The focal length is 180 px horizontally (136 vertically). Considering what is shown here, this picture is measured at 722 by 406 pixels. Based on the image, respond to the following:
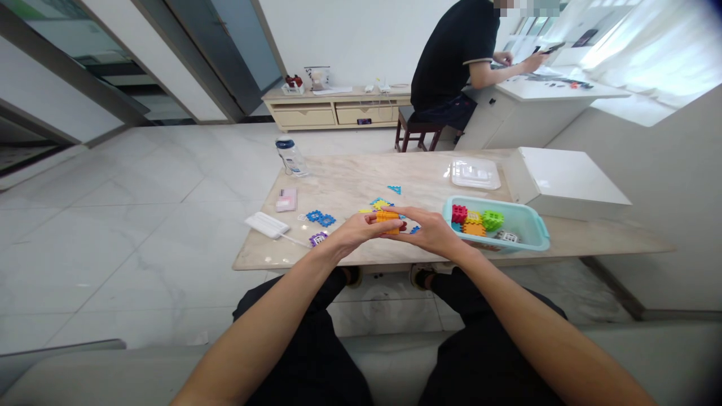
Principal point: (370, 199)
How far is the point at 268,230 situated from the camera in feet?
1.923

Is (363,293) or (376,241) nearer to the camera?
(376,241)

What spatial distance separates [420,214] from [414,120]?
1.235m

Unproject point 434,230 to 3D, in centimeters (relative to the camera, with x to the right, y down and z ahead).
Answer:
(10.8, 6.9, 30.0)

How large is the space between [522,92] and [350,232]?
3.706 ft

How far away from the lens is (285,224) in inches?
23.38

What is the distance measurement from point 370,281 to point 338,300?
18.6 centimetres

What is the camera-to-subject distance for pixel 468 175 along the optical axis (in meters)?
0.783

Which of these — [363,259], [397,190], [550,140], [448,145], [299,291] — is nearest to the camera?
[299,291]

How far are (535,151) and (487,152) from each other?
211 millimetres

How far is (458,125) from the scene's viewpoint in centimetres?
117.4

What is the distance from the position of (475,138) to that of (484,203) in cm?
84.1

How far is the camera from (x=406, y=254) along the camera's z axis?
1.749ft

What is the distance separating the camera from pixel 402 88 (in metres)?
1.608

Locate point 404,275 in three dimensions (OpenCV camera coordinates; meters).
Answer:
(0.175, 0.515, 0.912)

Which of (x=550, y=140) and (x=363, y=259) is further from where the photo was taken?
(x=550, y=140)

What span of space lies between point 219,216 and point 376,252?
123.6 centimetres

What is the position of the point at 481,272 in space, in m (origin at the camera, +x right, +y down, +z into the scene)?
(0.176, 0.152, 0.282)

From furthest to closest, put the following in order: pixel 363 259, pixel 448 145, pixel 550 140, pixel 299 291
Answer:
pixel 448 145 > pixel 550 140 > pixel 363 259 > pixel 299 291

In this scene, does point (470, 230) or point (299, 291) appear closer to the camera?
point (299, 291)

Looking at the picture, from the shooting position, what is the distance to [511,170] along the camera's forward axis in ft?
2.461

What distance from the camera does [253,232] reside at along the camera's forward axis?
602 mm

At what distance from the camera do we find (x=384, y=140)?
6.073ft
